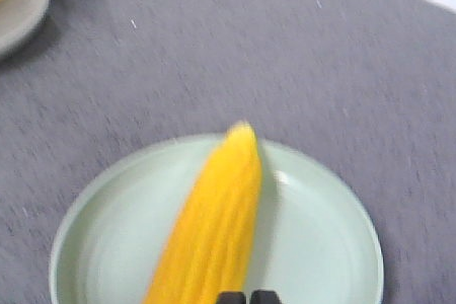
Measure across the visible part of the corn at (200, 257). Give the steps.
Real span ≈ 4.8 cm
Opposite edges: (166, 243), (244, 276)
Span in the image = √((244 - 166)² + (276 - 243)²) = 85 px
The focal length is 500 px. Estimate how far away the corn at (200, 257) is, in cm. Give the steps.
Distance = focal length · real span / span in the image = 500 · 4.8 / 85 = 28.2 cm
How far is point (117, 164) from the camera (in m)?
0.364
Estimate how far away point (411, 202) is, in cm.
35.1
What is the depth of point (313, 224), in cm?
32.8
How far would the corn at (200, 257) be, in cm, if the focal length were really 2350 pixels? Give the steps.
Distance = focal length · real span / span in the image = 2350 · 4.8 / 85 = 132.7 cm
